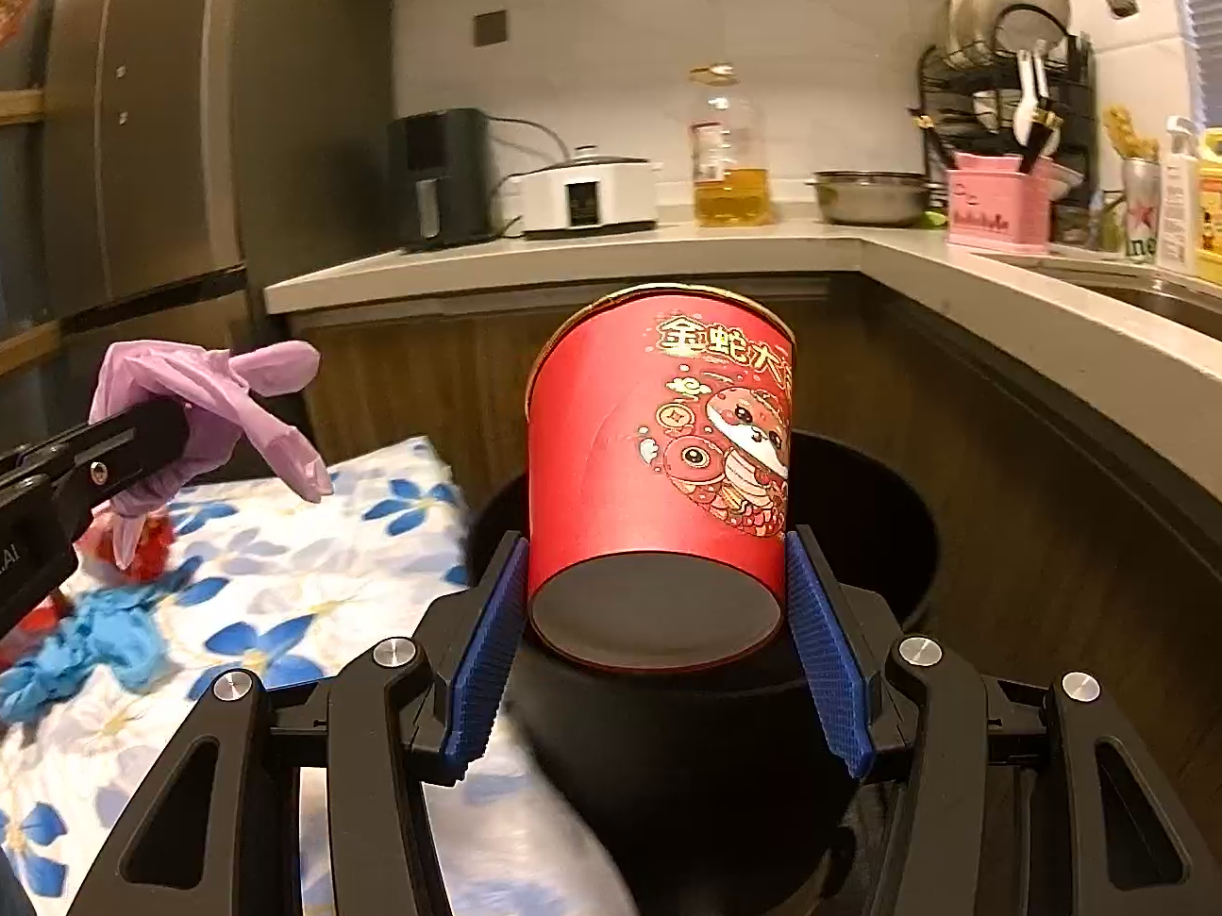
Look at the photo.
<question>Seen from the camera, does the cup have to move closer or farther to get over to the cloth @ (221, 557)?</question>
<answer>farther</answer>
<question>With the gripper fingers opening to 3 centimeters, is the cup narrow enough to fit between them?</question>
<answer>no</answer>
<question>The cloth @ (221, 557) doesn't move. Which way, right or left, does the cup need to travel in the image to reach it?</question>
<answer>left</answer>
